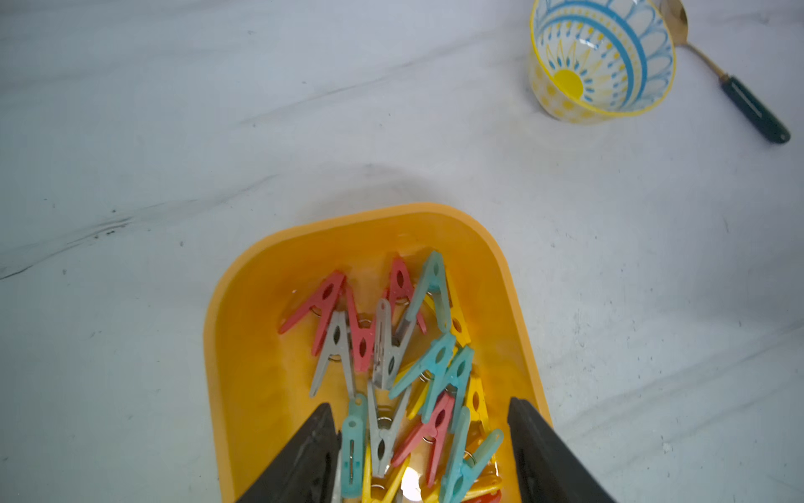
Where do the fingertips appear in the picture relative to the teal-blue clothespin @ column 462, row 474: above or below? In the picture, the fingertips are above the teal-blue clothespin @ column 462, row 474.
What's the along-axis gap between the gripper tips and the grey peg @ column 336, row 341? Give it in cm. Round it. 8 cm.
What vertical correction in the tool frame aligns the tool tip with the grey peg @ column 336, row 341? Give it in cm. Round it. Go 5 cm down.
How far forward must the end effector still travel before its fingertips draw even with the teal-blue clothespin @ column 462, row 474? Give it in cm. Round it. That'd be 4 cm.
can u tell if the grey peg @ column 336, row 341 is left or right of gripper That's left.
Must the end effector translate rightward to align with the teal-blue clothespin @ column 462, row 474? yep
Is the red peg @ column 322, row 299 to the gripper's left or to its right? Left, as far as I can tell.
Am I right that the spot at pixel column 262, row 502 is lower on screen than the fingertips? Yep.
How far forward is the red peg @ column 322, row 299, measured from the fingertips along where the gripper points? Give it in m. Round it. The red peg @ column 322, row 299: 0.09 m.
